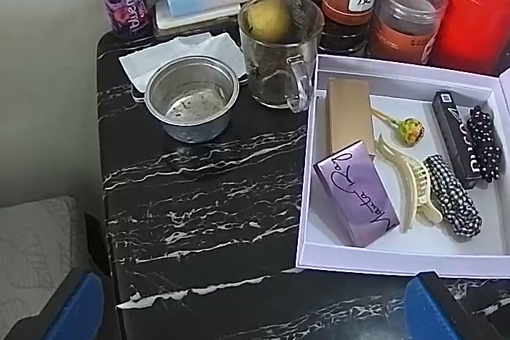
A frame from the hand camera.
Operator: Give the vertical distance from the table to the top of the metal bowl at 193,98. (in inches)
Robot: About 2.2in
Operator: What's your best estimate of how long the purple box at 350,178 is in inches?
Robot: About 3.4in
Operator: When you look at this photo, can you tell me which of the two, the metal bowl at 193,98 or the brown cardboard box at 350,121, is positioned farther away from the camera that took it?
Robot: The metal bowl
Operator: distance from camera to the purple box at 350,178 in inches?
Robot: About 15.5in
